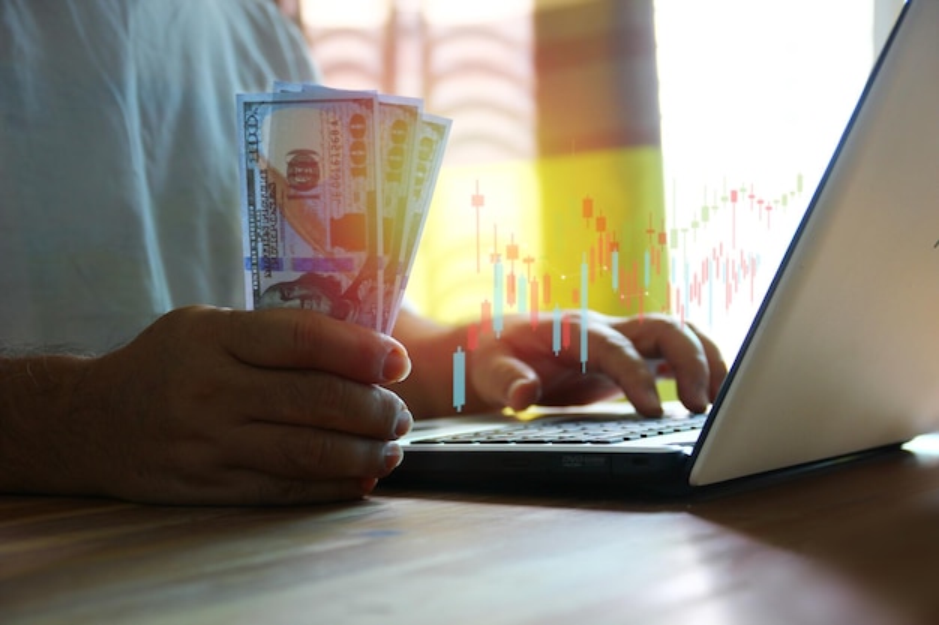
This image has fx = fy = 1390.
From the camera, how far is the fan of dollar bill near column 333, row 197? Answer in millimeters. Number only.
645
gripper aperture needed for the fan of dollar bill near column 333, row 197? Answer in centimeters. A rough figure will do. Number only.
10
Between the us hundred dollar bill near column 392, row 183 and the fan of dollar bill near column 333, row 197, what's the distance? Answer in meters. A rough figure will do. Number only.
0.03
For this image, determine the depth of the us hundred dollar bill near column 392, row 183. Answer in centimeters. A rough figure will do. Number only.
65
